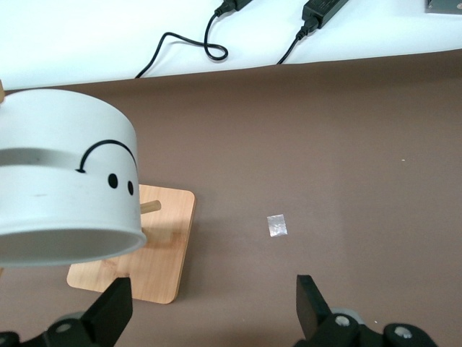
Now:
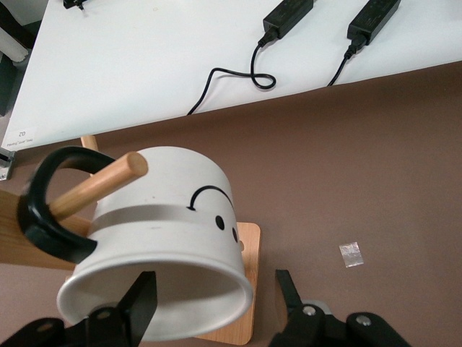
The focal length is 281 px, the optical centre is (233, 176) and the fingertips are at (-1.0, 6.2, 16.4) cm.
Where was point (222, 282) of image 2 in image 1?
[114, 241]
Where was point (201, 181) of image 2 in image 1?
[100, 134]
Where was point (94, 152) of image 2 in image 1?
out of view
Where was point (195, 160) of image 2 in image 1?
[94, 109]
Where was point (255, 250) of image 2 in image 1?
[187, 217]
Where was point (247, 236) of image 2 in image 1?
[182, 203]
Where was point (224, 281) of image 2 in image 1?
[115, 240]
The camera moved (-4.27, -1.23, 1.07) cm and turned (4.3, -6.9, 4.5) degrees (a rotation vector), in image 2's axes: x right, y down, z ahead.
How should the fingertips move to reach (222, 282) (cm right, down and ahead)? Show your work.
Same point in image 1: (114, 241)
Lens distortion: small
Without the rotation = (114, 241) rotated by (-4.3, 6.9, -4.5) degrees = (156, 268)
Shift in x = 156 - 222 = -66 px
Pixels from centre = 156 - 233 = -77 px
Depth = (focal length · move right - pixels from centre · move ahead) / shift = (281 · (-4.27) - (-77) · 1.07) / (-66) = (-1199.87 - (-82.39)) / (-66) = -1117.48 / (-66) = 16.9 cm
Right of the camera = (x - centre x) · depth / focal length = (222 - 233) · 16.9 / 281 = -0.7 cm
Down from the camera = (y - centre y) · depth / focal length = (282 - 176) · 16.9 / 281 = 6.4 cm
Offset = (right, down, depth) - fingertips = (-0.7, 6.4, 16.9) - (-1.0, 6.2, 16.4) = (0.3, 0.2, 0.5) cm
Between the fingers? maybe
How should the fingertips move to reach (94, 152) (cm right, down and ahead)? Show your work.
Same point in image 1: out of view, so can't triangulate
Depth by eye ≈ 14.7 cm
Right of the camera = (x - centre x) · depth / focal length = (94 - 233) · 14.7 / 281 = -7.3 cm
Down from the camera = (y - centre y) · depth / focal length = (152 - 176) · 14.7 / 281 = -1.3 cm
Offset = (right, down, depth) - fingertips = (-7.3, -1.3, 14.7) - (-1.0, 6.2, 16.4) = (-6.3, -7.5, -1.7) cm
Between the fingers? no
